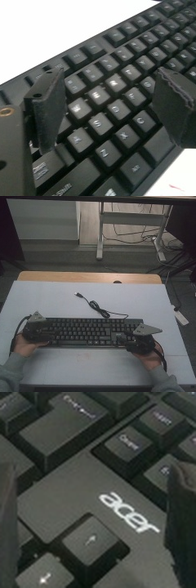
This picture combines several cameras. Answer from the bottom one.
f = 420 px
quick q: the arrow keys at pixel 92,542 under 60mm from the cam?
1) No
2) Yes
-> 1) No
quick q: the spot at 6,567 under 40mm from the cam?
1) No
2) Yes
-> 1) No
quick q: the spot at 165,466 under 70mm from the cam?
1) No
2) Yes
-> 1) No
